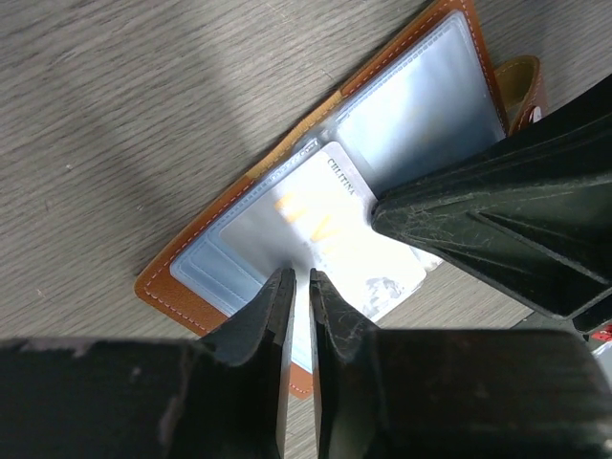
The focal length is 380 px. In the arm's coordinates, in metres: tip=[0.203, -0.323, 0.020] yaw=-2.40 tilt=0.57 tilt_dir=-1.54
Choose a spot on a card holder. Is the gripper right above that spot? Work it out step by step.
Card holder: pixel (519, 76)
Spot straight below the gripper: (288, 264)
Error right in the image ≈ 0.099 m
Error up in the image ≈ 0.072 m
Image right, in the arm's axes = (cos(yaw), sin(yaw)) = (cos(-2.40), sin(-2.40)) = (-0.737, -0.675)
Image up, in the arm's axes = (-sin(yaw), cos(yaw)) = (0.675, -0.737)
Move = error right × image right + error up × image up = 0.099 × (-0.737, -0.675) + 0.072 × (0.675, -0.737) = (-0.024, -0.120) m
Goal = tip + move = (0.203, -0.323) + (-0.024, -0.120) = (0.179, -0.443) m
Distance to move = √((-0.024)² + (-0.120)²) = 0.122 m
Lined up (within 0.02 m)? 0.122 ≥ 0.02, so no
